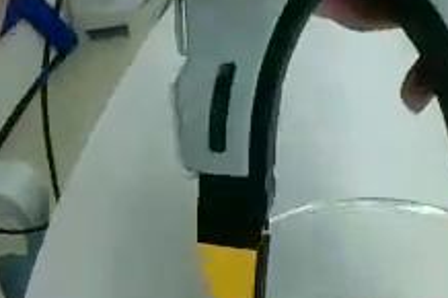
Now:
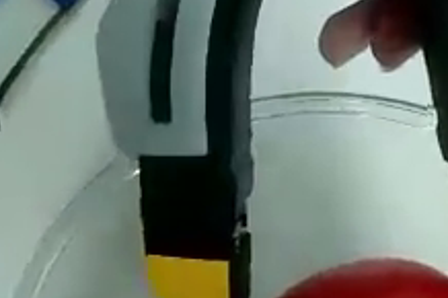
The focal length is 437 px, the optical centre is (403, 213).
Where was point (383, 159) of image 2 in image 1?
[396, 224]
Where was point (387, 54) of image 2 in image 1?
moved
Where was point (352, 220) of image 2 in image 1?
[376, 273]
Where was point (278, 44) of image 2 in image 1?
[302, 124]
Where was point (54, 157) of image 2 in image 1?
[119, 218]
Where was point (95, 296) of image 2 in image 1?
out of view
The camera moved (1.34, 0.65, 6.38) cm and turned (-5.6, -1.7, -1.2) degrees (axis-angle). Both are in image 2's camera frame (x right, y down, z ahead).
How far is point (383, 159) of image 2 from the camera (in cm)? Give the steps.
Same point in image 1: (396, 224)
Lens distortion: small
Without the rotation = (396, 224) rotated by (5.6, 1.7, 1.2) degrees = (409, 181)
Shift in x = 409 − 383 = 26 px
Pixels from centre = 409 − 403 = 6 px
Depth = (focal length × move right − pixels from centre × move ahead) ÷ shift = (437 × 1.34 − 6 × 6.38) ÷ 26 = (585.58 − 38.28) ÷ 26 = 547.3 ÷ 26 = 21.0 cm
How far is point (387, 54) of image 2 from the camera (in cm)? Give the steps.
Same point in image 1: it moved, so can't triangulate
Depth by eye ≈ 11.5 cm
